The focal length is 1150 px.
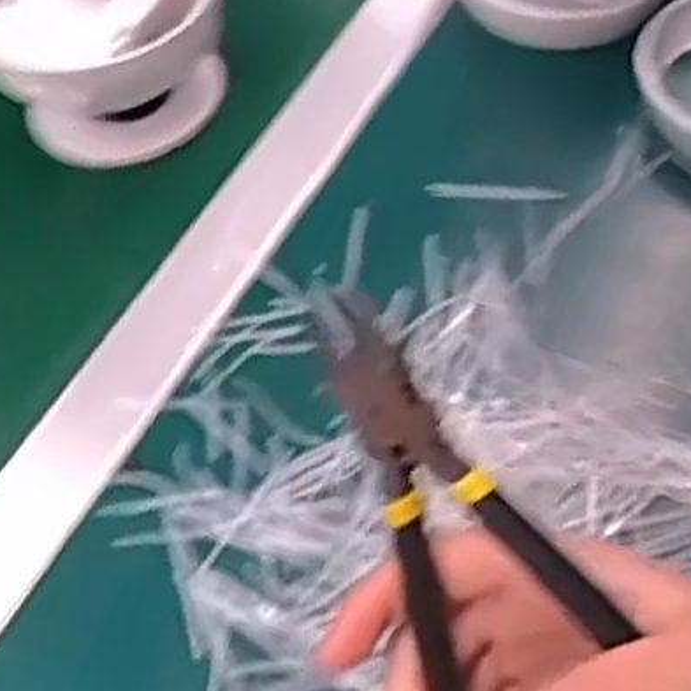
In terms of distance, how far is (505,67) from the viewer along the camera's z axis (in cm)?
56.4

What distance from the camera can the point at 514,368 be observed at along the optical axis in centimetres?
45.8

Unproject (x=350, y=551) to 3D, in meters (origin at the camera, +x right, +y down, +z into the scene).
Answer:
(0.002, 0.073, 0.416)

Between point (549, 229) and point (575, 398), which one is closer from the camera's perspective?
point (575, 398)

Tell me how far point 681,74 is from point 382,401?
36.9cm

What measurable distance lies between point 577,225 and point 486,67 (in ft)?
0.36

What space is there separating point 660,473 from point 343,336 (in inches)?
5.47

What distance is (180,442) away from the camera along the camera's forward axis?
45.5cm

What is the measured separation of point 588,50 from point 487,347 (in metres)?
0.20

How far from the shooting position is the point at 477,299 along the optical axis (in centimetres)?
47.4

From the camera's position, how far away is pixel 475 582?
0.30 metres

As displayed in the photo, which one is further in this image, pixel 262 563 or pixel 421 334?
pixel 421 334

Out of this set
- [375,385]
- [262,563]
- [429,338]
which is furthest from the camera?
[429,338]

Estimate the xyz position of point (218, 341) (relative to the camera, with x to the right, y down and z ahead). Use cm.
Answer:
(-5.2, -0.2, 48.3)

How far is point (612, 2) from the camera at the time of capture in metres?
0.55

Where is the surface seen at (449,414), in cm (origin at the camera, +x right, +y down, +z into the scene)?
(4.0, 2.6, 44.6)

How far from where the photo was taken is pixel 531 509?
424 mm

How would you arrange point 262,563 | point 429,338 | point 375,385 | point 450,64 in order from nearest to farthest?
point 375,385
point 262,563
point 429,338
point 450,64

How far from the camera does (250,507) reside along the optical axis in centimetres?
43.3

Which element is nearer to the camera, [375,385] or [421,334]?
[375,385]

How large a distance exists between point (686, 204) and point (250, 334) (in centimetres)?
20.6

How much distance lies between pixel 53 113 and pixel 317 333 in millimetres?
171

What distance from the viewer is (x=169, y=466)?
17.71 inches
